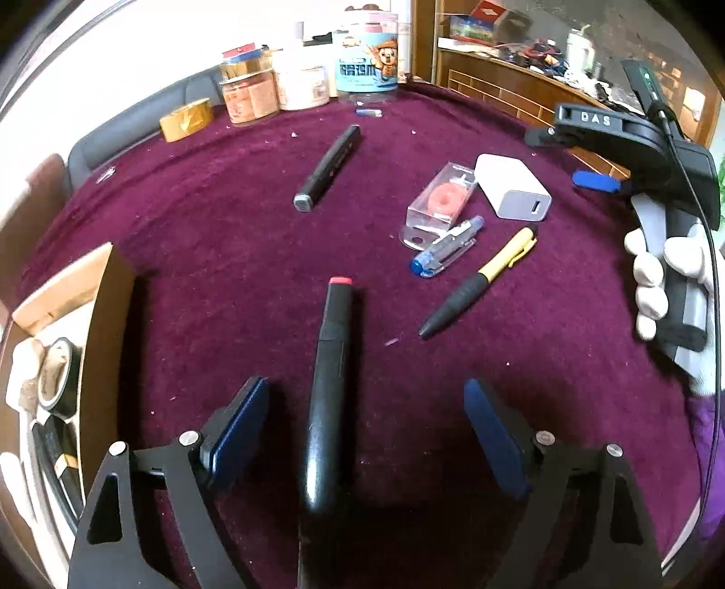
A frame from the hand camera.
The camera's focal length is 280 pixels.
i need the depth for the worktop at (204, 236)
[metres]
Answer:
Roughly 0.183 m.
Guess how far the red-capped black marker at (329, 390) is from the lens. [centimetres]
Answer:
Around 10.4 cm.
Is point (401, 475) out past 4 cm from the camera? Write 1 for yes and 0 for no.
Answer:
1
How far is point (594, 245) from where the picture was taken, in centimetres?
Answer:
About 17.4 cm.
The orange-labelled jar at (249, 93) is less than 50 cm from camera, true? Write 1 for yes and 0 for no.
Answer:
1
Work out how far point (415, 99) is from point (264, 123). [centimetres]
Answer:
Straight line: 23.1 cm.
